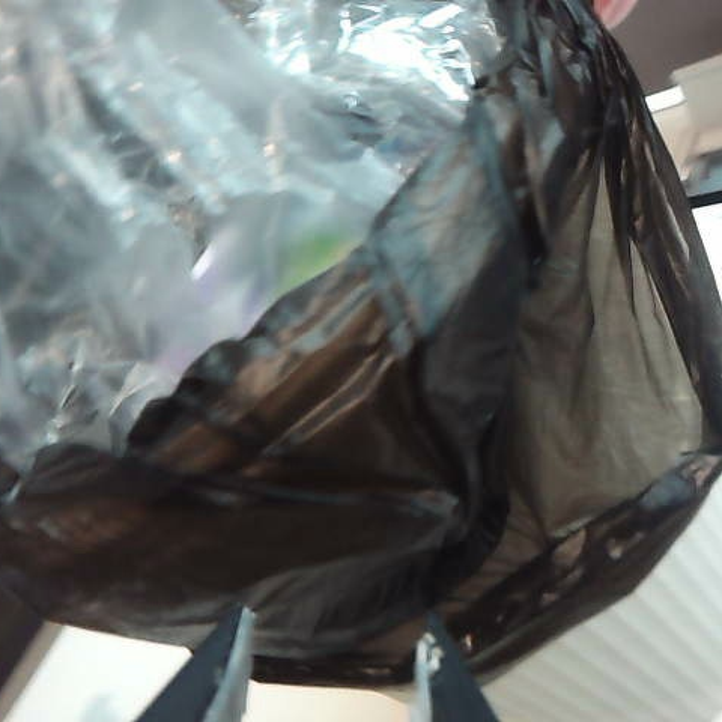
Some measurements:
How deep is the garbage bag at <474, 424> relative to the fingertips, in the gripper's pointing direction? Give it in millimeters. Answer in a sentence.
Along where the gripper points, the separation between its tips and the garbage bag at <474, 424> is 43 mm.
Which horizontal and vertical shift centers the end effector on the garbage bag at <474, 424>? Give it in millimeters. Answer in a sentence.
Relative to where the gripper currently aims, the garbage bag at <474, 424> lies 23 mm to the right and 3 mm up.
